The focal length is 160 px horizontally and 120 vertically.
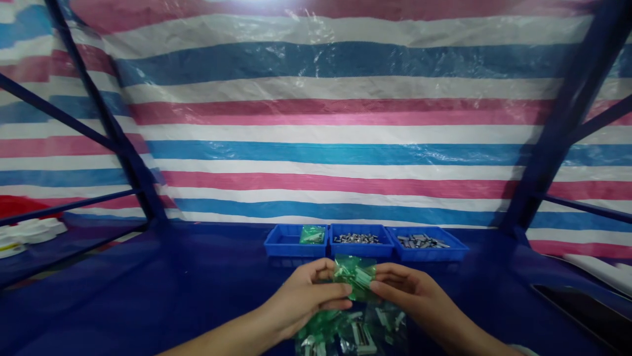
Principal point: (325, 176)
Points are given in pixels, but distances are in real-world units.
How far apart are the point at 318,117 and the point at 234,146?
10.94 inches

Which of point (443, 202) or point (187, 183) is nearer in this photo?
point (443, 202)

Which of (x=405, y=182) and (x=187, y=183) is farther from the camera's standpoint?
(x=187, y=183)

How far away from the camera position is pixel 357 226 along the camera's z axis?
451 mm

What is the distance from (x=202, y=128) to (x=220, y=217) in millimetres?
404

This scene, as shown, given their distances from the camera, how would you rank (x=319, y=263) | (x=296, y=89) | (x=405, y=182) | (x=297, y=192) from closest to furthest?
(x=319, y=263), (x=296, y=89), (x=405, y=182), (x=297, y=192)

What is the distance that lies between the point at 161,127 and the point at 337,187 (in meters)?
0.579

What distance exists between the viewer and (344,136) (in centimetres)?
41.2

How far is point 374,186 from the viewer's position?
1.565ft

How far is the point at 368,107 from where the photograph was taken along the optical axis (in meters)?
0.374

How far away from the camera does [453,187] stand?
0.448m

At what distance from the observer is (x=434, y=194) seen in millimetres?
466

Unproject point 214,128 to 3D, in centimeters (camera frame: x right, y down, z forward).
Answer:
(-31.7, -18.3, 45.3)

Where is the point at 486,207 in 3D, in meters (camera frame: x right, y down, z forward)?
(0.491, 0.125, 0.481)

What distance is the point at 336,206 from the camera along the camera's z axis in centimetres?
52.2

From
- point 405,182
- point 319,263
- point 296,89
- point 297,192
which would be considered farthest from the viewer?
point 297,192

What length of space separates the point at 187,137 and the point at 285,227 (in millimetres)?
461

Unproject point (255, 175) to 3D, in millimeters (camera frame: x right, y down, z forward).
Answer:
(-227, -1, 516)

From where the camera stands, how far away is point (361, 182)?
18.75 inches

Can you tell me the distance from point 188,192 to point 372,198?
2.078ft

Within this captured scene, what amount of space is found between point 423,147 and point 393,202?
22.7 centimetres

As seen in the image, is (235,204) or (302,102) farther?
(235,204)

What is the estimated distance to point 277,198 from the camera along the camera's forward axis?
0.530 m
